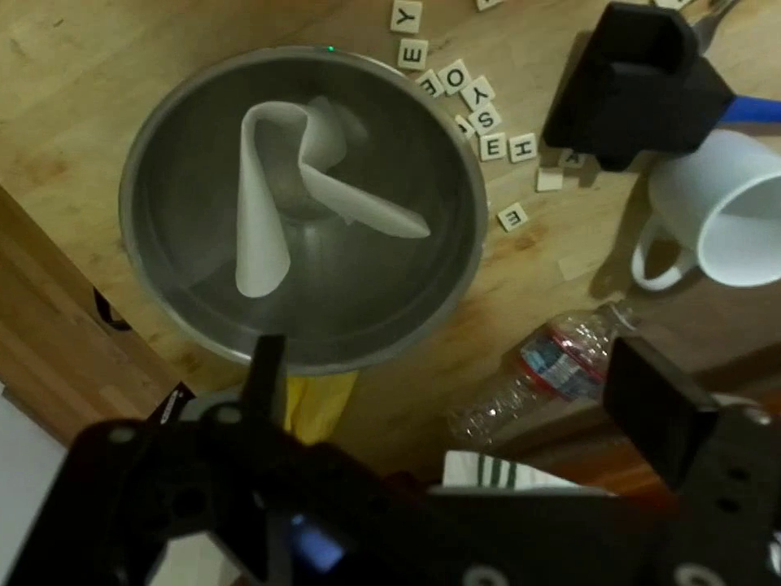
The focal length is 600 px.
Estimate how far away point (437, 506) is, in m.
0.090
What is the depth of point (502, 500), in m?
0.095
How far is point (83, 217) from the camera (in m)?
0.479
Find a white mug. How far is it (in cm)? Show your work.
Location: (758, 220)
Edges: (732, 131), (737, 287)
Span in the image = √((737 - 732)² + (287 - 131)²) = 156 px
Physical span ≈ 10.4 cm
Depth = focal length · physical span / span in the image = 600 · 10.4 / 156 = 40.0 cm
